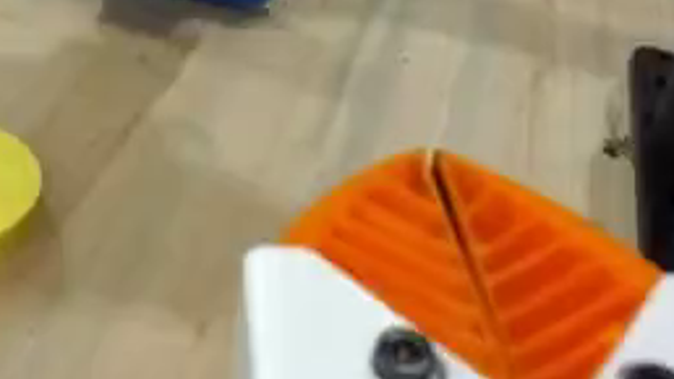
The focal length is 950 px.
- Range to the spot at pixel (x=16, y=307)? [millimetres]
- 366 mm.
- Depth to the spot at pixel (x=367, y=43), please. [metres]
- 0.577 m.
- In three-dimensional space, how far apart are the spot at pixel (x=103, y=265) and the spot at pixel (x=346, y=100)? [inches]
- 7.3 in.
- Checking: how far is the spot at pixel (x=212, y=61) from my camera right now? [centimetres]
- 53.2 cm.
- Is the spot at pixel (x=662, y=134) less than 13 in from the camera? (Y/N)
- N.
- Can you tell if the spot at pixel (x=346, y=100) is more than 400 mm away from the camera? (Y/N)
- Y.
